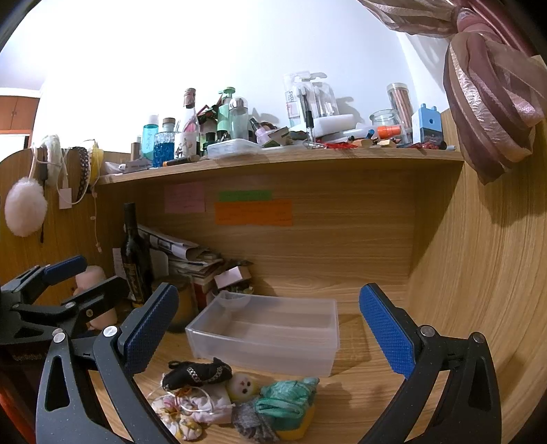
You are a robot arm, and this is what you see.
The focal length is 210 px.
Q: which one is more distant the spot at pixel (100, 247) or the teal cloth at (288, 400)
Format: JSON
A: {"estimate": "spot at pixel (100, 247)"}
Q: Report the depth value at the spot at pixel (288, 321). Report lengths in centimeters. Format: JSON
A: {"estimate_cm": 43.2}
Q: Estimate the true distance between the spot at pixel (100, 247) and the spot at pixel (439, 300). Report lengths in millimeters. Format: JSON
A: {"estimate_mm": 760}
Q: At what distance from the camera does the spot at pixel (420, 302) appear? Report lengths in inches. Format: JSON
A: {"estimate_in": 14.7}
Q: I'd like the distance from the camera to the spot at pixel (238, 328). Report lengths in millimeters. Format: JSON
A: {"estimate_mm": 427}
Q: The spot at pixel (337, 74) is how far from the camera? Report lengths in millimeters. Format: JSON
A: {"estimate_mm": 444}
